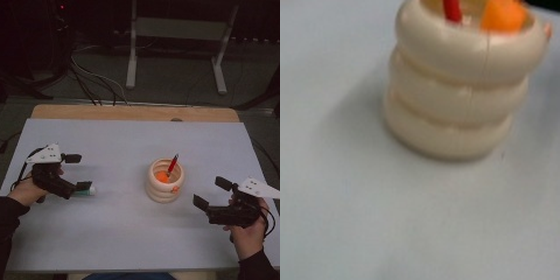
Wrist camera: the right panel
**Question:** Along the viewing direction, how far away is the holder at pixel 460,86, in cm? No need to be exact.
**Answer:** roughly 26 cm

**Question:** Taking depth into account, what's the distance between the holder at pixel 460,86 and the point at 295,94, in cm? No need to be exact.
**Answer:** roughly 15 cm

**Question:** Would the point at 327,84 be more than 20 cm from the camera in this shot?
**Answer:** yep

**Question:** What's the depth of the point at 295,94 in this frame, in cm? No need to be exact.
**Answer:** roughly 33 cm

**Question:** Along the viewing direction, how far away is the point at 475,57, in cm? No need to be exact.
**Answer:** roughly 24 cm

**Question:** Looking at this photo, what's the depth of the point at 312,69, in cm? No need to be exact.
**Answer:** roughly 36 cm

**Question:** Please report the distance between the lens and the point at 442,82. Measure in cm. No need to be exact.
**Answer:** roughly 26 cm

**Question:** What's the z-distance of the point at 307,217 from the camera, in cm? No need to be exact.
**Answer:** roughly 23 cm

